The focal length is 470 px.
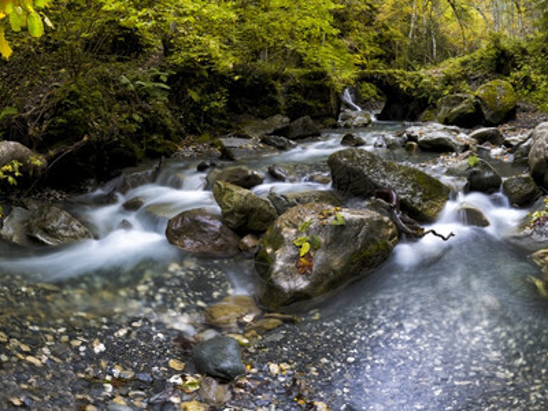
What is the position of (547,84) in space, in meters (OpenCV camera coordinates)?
(9.62, -4.29, 15.48)

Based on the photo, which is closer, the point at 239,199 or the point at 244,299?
the point at 244,299

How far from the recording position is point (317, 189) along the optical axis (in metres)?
8.09

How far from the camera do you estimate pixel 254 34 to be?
1203 cm

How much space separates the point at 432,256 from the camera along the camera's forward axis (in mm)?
6216

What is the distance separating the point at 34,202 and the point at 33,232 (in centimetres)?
122

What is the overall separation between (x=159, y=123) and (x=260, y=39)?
11.9 feet

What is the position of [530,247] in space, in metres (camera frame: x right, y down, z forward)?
(3.58, 0.59, 6.17)

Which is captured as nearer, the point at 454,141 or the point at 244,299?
the point at 244,299

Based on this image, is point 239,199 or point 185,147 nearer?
point 239,199

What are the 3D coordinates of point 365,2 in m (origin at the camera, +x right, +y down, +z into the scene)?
(3.78, -8.42, 19.08)

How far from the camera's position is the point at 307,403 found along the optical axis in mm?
3724

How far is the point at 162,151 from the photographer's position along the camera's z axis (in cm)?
1042

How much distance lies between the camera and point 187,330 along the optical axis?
15.9 feet

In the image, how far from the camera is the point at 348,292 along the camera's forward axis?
214 inches

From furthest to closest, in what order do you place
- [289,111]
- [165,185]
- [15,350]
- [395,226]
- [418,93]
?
[418,93] > [289,111] > [165,185] > [395,226] > [15,350]

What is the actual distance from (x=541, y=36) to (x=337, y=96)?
26.0 ft

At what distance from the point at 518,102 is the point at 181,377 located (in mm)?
16262

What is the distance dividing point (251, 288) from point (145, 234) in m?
2.40

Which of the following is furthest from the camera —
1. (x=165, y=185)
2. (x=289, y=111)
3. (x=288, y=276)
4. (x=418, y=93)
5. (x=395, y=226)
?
(x=418, y=93)

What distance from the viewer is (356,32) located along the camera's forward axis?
63.7 ft

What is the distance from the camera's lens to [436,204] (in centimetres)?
730

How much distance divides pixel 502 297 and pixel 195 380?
338cm
